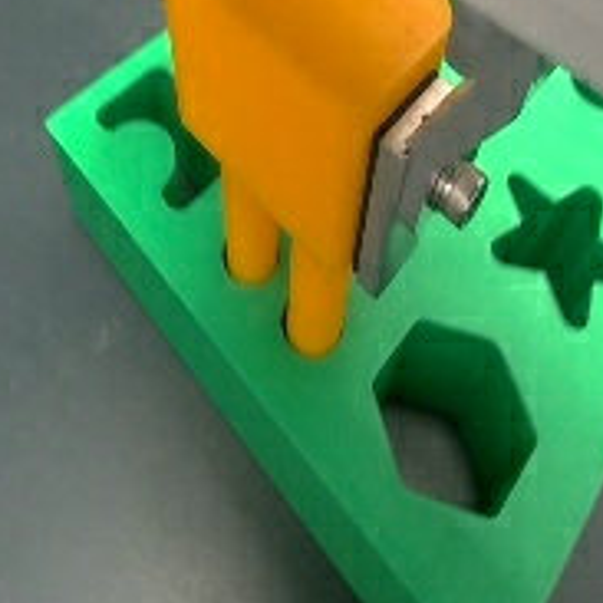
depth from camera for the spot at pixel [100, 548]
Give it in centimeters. 19.6 cm
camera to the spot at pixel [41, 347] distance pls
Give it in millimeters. 227 mm
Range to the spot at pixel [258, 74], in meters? 0.124 m
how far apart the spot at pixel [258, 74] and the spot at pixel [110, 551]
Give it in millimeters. 149 mm
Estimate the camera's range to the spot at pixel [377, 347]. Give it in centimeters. 18.3 cm
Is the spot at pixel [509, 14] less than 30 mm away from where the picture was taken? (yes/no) no
